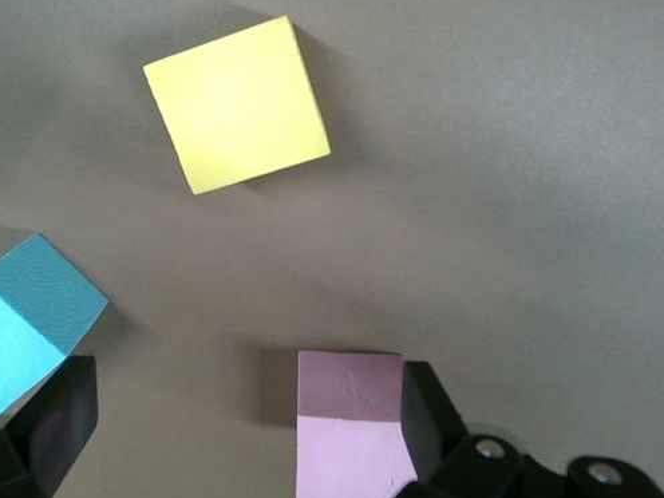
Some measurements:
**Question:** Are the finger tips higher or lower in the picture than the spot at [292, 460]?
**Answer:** The finger tips are higher in the picture.

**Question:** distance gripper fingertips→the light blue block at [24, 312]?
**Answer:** The light blue block at [24, 312] sits 15.2 cm from the gripper's fingertips.

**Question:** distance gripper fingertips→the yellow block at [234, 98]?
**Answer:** The yellow block at [234, 98] sits 11.4 cm from the gripper's fingertips.

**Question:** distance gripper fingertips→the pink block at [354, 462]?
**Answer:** The pink block at [354, 462] sits 13.7 cm from the gripper's fingertips.

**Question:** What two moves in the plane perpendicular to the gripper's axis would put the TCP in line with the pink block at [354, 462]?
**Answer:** The alignment correction needed for the pink block at [354, 462] in the gripper frame is 4.7 cm to the right and 8.7 cm down.

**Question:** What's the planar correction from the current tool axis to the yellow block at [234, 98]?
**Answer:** To line the gripper up with the yellow block at [234, 98] in its own frame, it should move 1.0 cm to the left and 9.6 cm up.

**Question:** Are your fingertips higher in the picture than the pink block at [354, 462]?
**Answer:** Yes.

